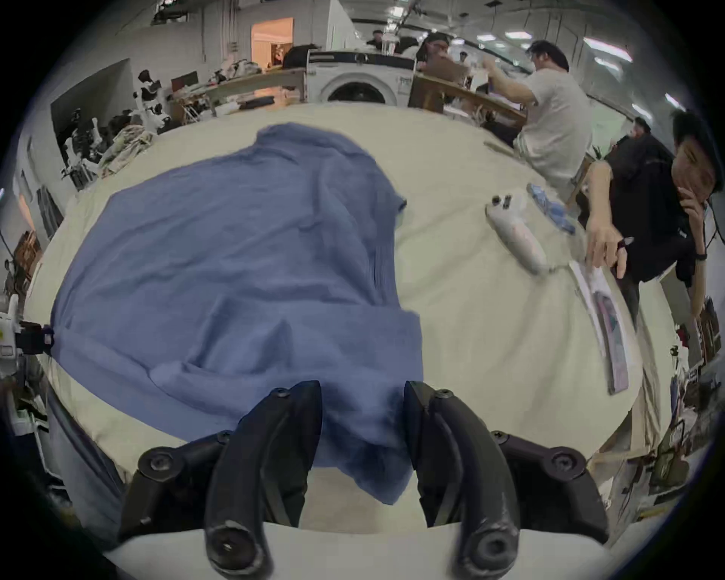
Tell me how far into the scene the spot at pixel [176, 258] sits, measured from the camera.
17.8cm
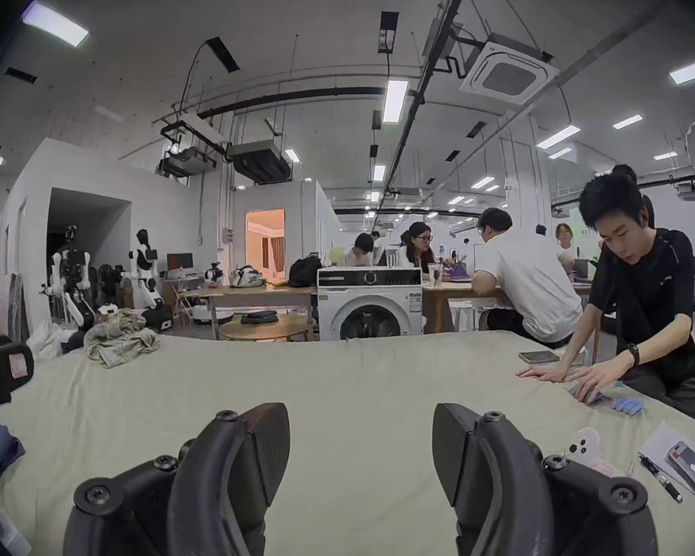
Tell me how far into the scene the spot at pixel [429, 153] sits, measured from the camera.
788.3cm
